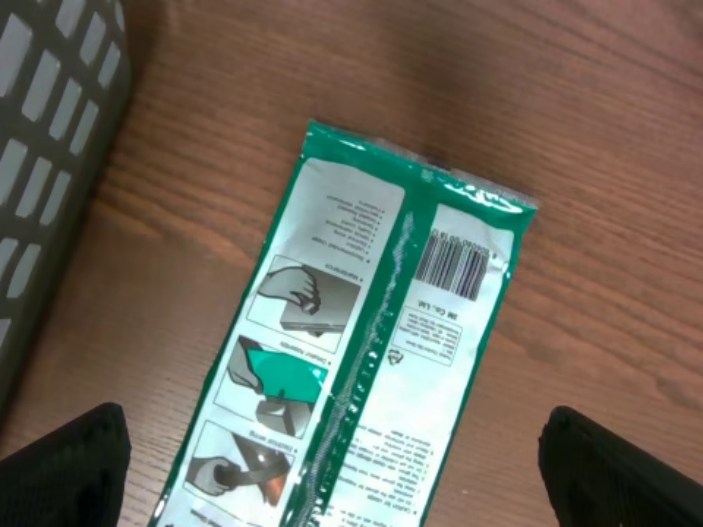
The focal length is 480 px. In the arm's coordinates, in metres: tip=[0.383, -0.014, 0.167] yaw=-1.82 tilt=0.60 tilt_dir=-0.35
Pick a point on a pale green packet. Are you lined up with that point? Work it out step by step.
Pale green packet: at (339, 382)
Where the gripper would land if it went straight down: (313, 367)
Error right in the image ~ 0.014 m
Error up in the image ~ -0.007 m
Image right, in the arm's axes = (cos(yaw), sin(yaw)) = (cos(-1.82), sin(-1.82)) = (-0.247, -0.969)
Image up, in the arm's axes = (-sin(yaw), cos(yaw)) = (0.969, -0.247)
Move = error right * image right + error up * image up = 0.014 * (-0.247, -0.969) + (-0.007) * (0.969, -0.247) = (-0.010, -0.012) m
Target = tip + move = (0.383, -0.014) + (-0.010, -0.012) = (0.373, -0.026) m
Length of the move = sqrt((-0.010)**2 + (-0.012)**2) = 0.016 m
Lined up (within 0.02 m)? 0.016 < 0.02, so yes
